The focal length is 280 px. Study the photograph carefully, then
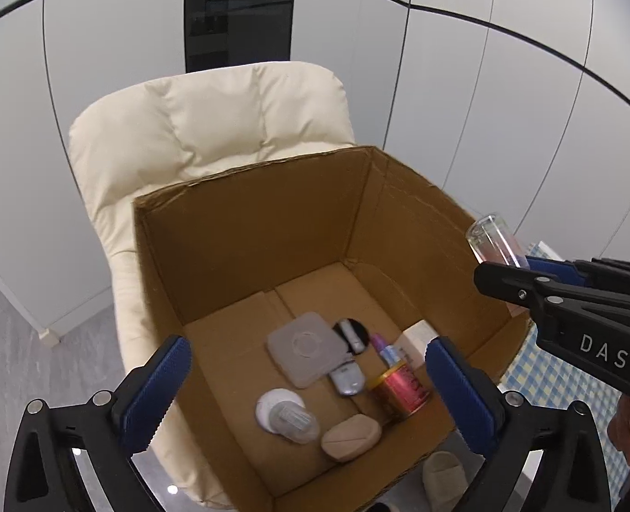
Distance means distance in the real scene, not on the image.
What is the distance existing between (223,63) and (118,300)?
28.44 inches

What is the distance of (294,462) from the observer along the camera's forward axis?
0.836ft

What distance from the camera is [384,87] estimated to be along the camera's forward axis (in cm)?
122.1

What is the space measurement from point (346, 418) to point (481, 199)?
1348mm

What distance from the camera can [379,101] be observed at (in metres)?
1.268

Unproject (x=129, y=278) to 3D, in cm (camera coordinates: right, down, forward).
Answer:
(-22.9, 2.7, 29.1)

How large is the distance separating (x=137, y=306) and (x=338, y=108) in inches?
18.35

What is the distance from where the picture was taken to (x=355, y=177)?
36.0 cm

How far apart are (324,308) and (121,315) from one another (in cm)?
27.9

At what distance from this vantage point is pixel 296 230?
36.7 centimetres

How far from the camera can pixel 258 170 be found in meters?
0.273

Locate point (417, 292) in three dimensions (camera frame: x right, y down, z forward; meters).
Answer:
(0.141, 0.050, 0.367)

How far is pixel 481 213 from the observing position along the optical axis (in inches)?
50.50

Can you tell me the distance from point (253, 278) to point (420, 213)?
0.773 feet

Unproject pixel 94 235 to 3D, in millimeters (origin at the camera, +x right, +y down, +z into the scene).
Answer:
(-660, -63, 652)

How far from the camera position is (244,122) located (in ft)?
1.443

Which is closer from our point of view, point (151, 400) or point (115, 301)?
point (151, 400)

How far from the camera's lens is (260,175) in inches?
10.97

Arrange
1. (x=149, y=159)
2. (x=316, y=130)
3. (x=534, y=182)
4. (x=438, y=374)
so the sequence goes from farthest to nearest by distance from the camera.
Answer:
(x=534, y=182)
(x=316, y=130)
(x=149, y=159)
(x=438, y=374)

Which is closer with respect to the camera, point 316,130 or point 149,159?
point 149,159

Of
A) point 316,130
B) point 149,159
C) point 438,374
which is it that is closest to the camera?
point 438,374

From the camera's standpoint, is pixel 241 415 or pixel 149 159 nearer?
pixel 241 415

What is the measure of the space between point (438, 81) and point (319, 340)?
4.506 ft
